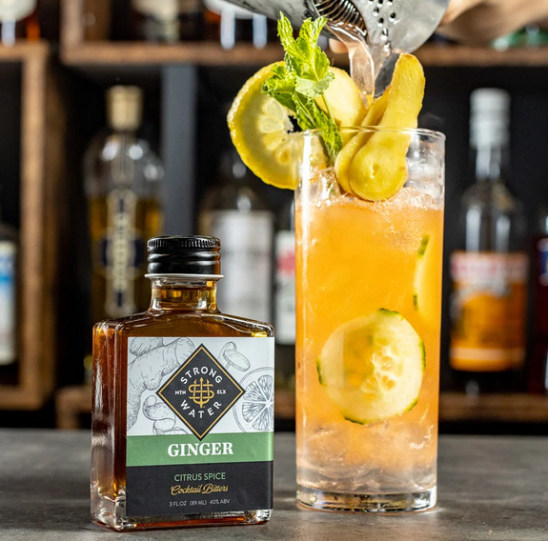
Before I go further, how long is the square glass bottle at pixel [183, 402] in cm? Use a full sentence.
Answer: A ruler laid along the square glass bottle at pixel [183, 402] would read about 11.3 centimetres.
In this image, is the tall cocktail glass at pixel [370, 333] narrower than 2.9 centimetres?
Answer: no
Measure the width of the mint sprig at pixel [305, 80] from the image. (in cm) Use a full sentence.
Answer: Side to side, the width of the mint sprig at pixel [305, 80] is about 2.8 centimetres.
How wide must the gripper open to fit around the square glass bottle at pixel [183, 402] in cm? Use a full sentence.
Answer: The square glass bottle at pixel [183, 402] has a width of 6.9 centimetres.
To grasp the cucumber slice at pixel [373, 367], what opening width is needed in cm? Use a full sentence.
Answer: The width across the cucumber slice at pixel [373, 367] works out to 4.2 centimetres.
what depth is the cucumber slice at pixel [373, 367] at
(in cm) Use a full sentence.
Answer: The distance from the camera to the cucumber slice at pixel [373, 367] comes out to 51.0 centimetres.
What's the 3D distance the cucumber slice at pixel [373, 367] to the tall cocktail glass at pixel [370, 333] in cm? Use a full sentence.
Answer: A string stretched from the cucumber slice at pixel [373, 367] to the tall cocktail glass at pixel [370, 333] would measure 1.3 centimetres.
